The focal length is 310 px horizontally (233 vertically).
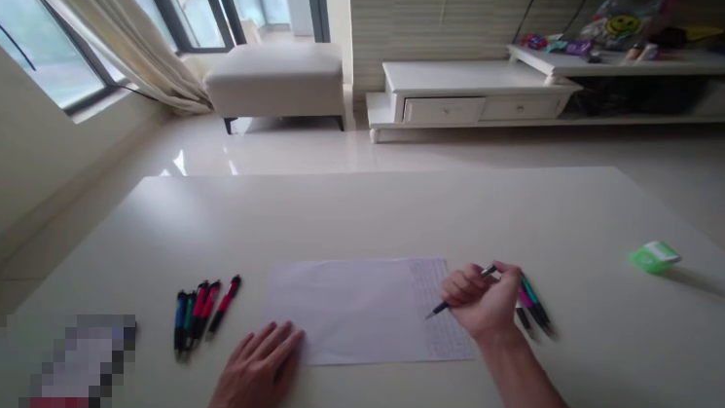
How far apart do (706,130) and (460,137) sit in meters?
1.203

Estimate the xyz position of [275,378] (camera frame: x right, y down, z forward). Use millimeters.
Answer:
(-106, 283, 363)

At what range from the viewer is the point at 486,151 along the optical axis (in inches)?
69.57

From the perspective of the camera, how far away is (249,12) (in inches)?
144.34

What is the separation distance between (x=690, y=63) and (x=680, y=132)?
0.452 metres

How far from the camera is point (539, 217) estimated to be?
1815 mm

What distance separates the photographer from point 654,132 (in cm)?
159.4

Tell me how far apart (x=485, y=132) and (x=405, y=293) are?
1.553 m

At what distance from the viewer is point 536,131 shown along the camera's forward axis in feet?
5.570

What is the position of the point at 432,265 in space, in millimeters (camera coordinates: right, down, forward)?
(123, 144, 525)

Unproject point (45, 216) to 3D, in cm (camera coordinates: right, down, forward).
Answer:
(-128.0, 7.1, 126.8)

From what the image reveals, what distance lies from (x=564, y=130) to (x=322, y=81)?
1323mm

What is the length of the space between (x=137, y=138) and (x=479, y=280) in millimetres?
1962

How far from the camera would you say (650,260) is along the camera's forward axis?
49.8 centimetres

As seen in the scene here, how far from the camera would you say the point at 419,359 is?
1.322ft

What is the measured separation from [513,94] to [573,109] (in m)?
0.464

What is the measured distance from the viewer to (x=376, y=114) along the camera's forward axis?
5.467 feet

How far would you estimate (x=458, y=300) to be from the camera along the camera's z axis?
37.6 cm
